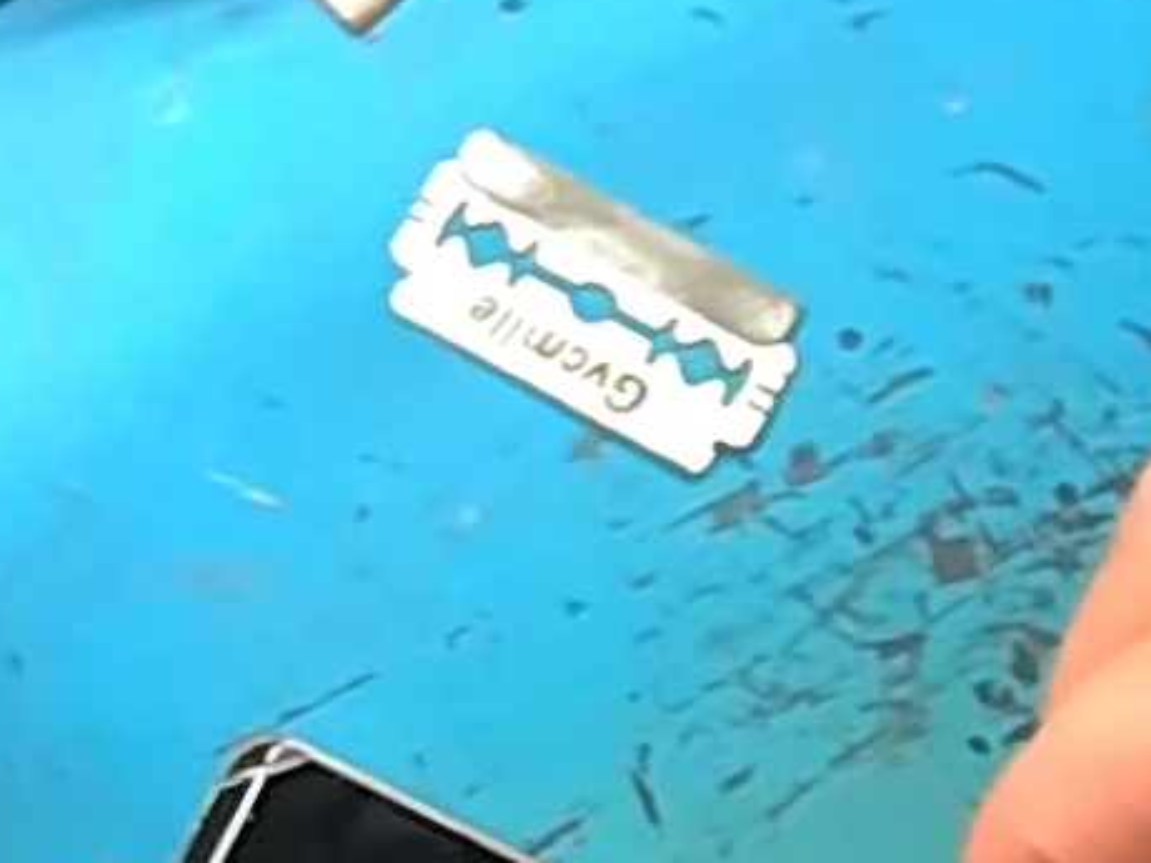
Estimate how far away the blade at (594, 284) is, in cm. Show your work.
Edge pixels: (405, 211), (777, 413)
True span ≈ 4.4 cm
Apparent span = √((777 - 405)² + (413 - 211)²) = 423 px
Focal length ≈ 1980 px
Depth = focal length · true span / apparent span = 1980 · 4.4 / 423 = 20.6 cm
